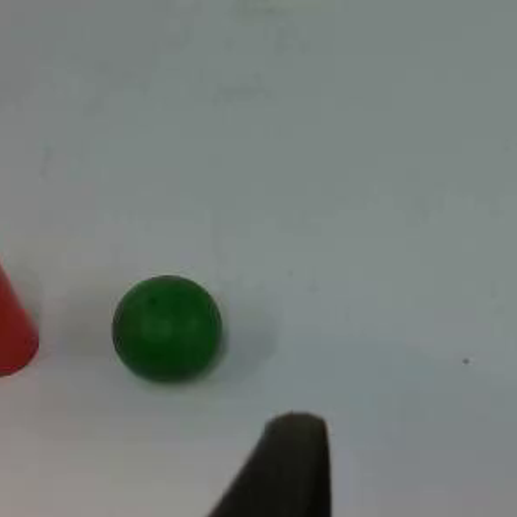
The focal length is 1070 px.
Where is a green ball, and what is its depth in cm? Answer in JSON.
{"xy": [168, 327], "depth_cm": 42.1}
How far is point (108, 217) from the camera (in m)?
0.50
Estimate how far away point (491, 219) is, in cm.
48.9
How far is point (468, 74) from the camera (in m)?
0.55
